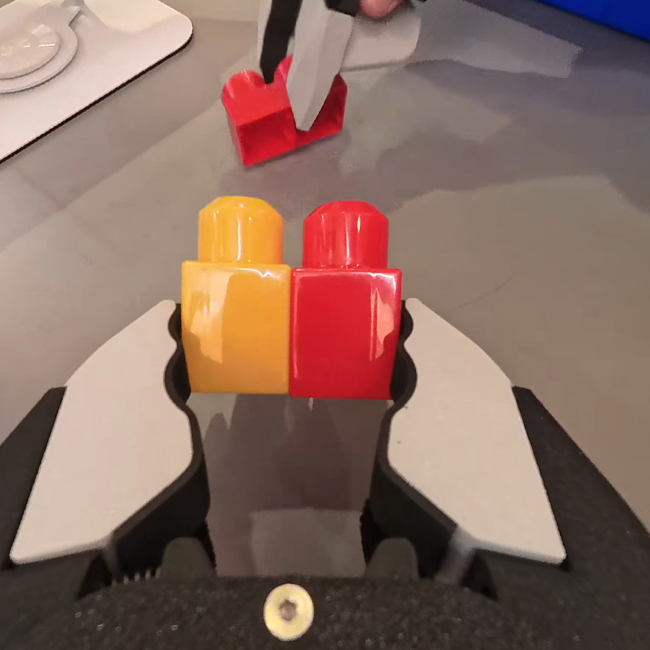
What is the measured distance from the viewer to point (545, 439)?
80mm

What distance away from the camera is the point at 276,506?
162 millimetres

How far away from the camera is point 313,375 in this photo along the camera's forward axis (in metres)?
0.116

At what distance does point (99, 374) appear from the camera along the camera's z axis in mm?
88

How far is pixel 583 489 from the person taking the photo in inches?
2.78

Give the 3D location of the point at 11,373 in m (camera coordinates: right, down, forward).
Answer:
(-0.155, 0.024, 0.187)

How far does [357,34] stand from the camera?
0.620 ft

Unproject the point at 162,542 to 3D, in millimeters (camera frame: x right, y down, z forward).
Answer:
(-28, 37, 65)

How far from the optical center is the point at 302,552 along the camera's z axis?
0.155 m

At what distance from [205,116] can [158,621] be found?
0.942 feet

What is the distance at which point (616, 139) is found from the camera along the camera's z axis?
248 mm

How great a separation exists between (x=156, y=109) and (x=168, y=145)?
3.8cm

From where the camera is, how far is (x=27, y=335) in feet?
0.643

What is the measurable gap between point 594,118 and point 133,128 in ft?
0.943

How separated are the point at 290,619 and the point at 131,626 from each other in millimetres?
19

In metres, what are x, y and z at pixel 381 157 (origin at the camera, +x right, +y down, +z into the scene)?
(0.032, -0.099, 0.246)

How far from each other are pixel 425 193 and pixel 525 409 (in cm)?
17.3
